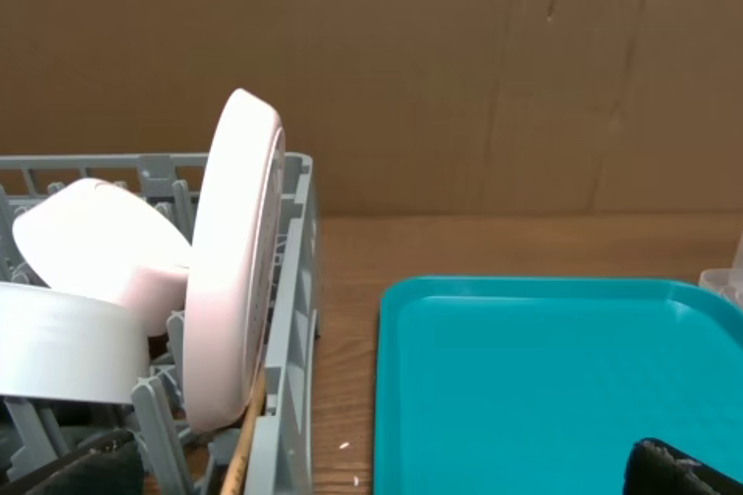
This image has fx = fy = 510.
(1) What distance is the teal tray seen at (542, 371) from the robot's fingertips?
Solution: Roughly 29.9 cm
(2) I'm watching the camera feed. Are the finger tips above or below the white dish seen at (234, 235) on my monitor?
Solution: Below
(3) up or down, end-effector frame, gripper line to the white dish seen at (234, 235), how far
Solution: 0.4 cm up
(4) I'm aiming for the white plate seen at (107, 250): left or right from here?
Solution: Left
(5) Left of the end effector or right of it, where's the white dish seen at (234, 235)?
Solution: Left
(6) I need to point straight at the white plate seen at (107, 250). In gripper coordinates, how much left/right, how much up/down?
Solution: 16.3 cm left and 4.2 cm down
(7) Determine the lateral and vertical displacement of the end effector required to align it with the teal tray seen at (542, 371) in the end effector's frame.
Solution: 11.5 cm right and 15.0 cm down
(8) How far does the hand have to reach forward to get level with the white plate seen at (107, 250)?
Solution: Roughly 20.2 cm
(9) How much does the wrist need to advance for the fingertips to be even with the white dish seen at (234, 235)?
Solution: Roughly 10.7 cm
